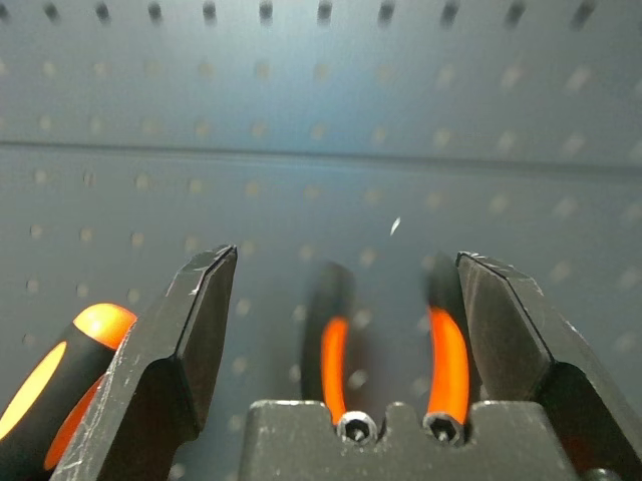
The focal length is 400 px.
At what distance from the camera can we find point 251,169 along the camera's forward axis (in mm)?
164

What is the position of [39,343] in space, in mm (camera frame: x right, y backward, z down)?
(-123, -176, 48)

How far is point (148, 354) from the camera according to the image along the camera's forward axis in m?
0.078

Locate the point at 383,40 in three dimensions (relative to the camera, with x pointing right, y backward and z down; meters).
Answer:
(0.028, -0.167, -0.082)

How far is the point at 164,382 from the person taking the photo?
7.9 cm

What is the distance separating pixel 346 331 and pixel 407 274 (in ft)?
0.107

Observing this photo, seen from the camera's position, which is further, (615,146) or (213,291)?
(615,146)

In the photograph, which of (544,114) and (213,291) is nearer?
(213,291)

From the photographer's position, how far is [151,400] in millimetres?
76

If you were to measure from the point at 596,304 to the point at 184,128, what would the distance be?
0.176 meters

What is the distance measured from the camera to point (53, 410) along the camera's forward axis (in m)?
0.104

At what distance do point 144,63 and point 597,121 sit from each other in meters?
0.191

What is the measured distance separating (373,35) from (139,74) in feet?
0.347

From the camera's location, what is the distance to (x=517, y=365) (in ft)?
0.298

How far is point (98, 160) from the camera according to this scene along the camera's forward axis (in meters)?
0.176

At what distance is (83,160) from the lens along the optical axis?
6.97 inches

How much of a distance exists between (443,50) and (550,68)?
41 mm

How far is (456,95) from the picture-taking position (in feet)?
0.516

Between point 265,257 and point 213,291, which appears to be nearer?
point 213,291

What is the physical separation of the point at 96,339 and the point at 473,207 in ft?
0.439

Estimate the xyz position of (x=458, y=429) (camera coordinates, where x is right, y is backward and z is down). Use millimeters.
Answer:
(22, -63, 31)
